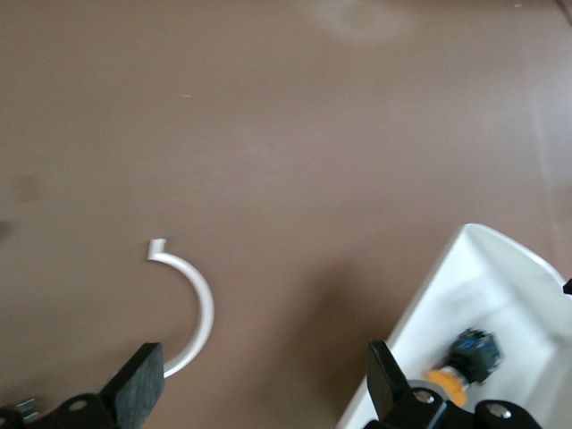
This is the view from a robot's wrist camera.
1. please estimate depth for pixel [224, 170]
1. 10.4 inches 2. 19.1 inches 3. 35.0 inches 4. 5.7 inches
2
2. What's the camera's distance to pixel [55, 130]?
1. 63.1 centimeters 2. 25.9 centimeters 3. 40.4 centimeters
3
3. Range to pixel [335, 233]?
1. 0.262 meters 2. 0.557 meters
2
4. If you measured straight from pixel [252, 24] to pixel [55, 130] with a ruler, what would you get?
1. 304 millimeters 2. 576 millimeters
1
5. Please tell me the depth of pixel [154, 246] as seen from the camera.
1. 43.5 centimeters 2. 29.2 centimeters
1
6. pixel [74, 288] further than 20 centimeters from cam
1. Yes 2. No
1
